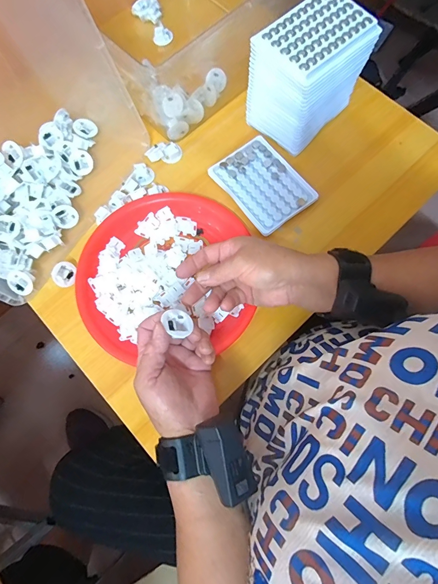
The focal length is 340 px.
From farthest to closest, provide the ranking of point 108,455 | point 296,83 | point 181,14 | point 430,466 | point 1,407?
point 1,407 > point 181,14 > point 108,455 > point 296,83 > point 430,466

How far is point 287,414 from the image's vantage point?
318 mm

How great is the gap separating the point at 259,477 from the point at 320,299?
0.18 metres

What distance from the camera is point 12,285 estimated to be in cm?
43.9

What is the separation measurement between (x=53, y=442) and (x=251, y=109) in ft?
3.04

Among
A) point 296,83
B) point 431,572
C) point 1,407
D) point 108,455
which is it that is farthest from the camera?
point 1,407

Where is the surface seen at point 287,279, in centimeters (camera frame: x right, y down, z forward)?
(6.8, -1.3, 33.9)

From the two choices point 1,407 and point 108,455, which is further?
point 1,407

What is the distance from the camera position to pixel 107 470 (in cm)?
47.6

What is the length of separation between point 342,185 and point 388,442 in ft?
1.25

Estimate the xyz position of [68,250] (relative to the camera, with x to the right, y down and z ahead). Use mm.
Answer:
(-208, -57, 468)

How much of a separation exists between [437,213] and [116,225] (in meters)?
0.97

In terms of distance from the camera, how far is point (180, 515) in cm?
30.7

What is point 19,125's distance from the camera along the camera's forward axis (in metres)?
0.49

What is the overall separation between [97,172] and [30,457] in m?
0.78

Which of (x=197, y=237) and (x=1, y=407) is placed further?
(x=1, y=407)

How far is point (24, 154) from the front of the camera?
0.47 m

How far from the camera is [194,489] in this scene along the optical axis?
0.30 metres

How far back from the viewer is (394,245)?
3.432 feet

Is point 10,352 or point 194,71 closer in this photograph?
point 194,71

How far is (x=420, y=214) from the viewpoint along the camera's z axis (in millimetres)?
1008

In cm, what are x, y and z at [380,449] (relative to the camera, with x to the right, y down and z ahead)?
(9.9, 9.6, 20.6)

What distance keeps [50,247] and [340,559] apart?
44.6 cm
